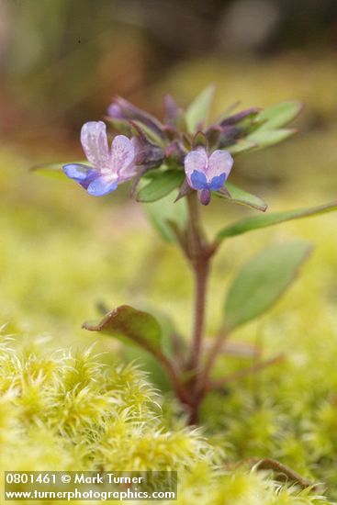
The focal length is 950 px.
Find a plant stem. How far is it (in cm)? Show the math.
Location: (200, 276)
Edge pixels: (195, 192), (196, 370)
Apparent size = √((196 − 195)² + (370 − 192)²) = 178 px
Physical size ≈ 2.8 cm
Depth = focal length × physical size ÷ apparent size = 950 × 2.8 ÷ 178 = 14.9 cm
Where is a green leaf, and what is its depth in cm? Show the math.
Location: (263, 281)
Edge pixels: (225, 323), (301, 241)
Apparent size = √((301 − 225)² + (323 − 241)²) = 112 px
Physical size ≈ 1.9 cm
Depth = focal length × physical size ÷ apparent size = 950 × 1.9 ÷ 112 = 16.1 cm
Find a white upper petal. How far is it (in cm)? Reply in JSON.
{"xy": [95, 143], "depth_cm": 12.9}
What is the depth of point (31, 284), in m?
0.21
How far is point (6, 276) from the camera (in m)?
0.21
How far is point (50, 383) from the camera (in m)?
0.13
